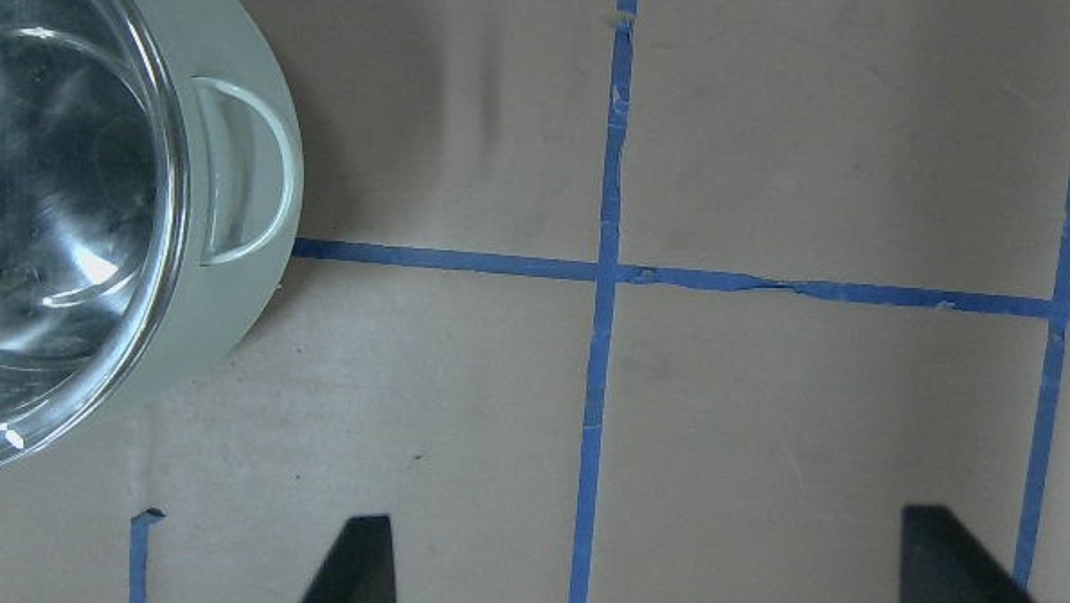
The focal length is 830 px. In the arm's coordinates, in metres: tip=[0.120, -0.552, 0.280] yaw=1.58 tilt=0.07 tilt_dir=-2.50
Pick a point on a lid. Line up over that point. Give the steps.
Lid: at (90, 119)
Going straight down, the gripper lands at: (626, 318)
Gap right in the picture ≈ -0.253 m
Gap up in the picture ≈ 0.103 m
Picture right, in the arm's axes = (cos(yaw), sin(yaw)) = (cos(1.58), sin(1.58)) = (-0.009, 1.000)
Picture up, in the arm's axes = (-sin(yaw), cos(yaw)) = (-1.000, -0.009)
Move = gap right × picture right + gap up × picture up = -0.253 × (-0.009, 1.000) + 0.103 × (-1.000, -0.009) = (-0.101, -0.254) m
Target = tip + move = (0.120, -0.552) + (-0.101, -0.254) = (0.019, -0.806) m
Distance to move = √((-0.101)² + (-0.254)²) = 0.273 m
Already lined up (within 0.02 m)? 0.273 ≥ 0.02, so no
